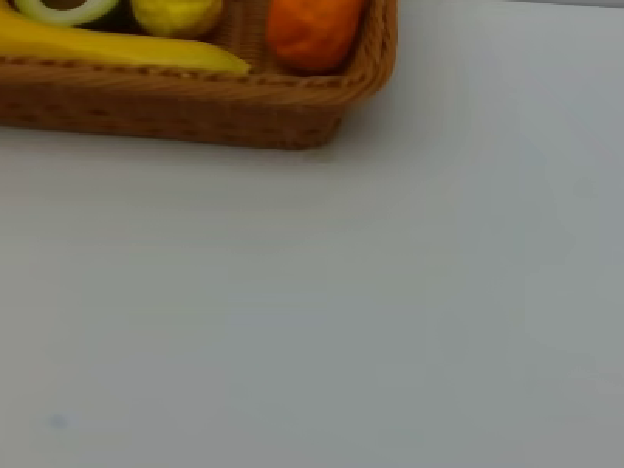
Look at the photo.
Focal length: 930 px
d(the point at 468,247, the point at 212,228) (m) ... 0.141
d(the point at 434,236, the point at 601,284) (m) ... 0.092
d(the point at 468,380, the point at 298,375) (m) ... 0.082
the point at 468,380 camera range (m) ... 0.449
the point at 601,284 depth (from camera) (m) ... 0.495
